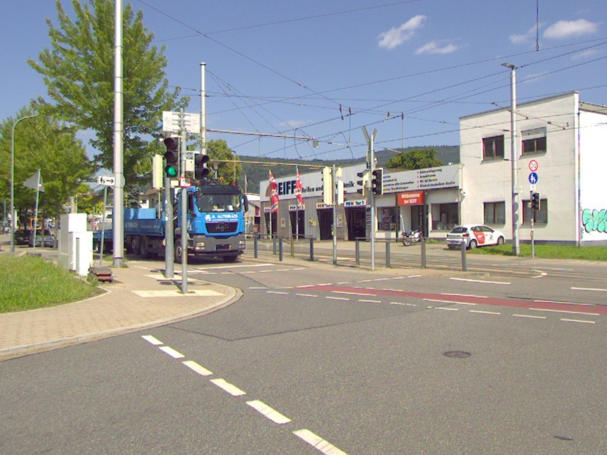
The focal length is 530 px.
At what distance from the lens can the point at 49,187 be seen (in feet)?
112

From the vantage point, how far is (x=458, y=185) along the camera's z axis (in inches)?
1547

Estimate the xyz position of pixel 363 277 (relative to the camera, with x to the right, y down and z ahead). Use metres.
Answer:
(1.62, 1.31, 14.91)

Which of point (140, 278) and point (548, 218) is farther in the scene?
point (548, 218)

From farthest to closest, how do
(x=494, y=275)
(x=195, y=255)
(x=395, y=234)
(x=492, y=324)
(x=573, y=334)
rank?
(x=395, y=234), (x=195, y=255), (x=494, y=275), (x=492, y=324), (x=573, y=334)

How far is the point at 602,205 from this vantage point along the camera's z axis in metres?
34.9

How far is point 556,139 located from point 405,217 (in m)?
13.8

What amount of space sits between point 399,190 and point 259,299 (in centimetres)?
3473

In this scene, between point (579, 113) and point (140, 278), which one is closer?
point (140, 278)

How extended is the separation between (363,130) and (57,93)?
521 inches

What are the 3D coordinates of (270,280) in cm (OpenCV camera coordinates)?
(-89, 132, 1376)

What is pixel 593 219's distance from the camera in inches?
1350

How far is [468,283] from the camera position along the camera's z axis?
13.8 metres

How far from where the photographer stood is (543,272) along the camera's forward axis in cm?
1762

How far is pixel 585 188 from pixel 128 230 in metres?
26.9

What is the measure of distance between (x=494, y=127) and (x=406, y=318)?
31.3 meters

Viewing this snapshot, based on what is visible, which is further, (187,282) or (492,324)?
(187,282)

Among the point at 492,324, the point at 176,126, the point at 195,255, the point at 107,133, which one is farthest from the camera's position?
the point at 195,255

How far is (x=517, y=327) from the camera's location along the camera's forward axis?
26.9 feet

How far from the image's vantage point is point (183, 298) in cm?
960

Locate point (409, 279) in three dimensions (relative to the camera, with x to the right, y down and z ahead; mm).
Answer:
(2729, 1305, 14312)

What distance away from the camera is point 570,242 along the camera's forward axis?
3085 cm

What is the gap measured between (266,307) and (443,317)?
9.42ft
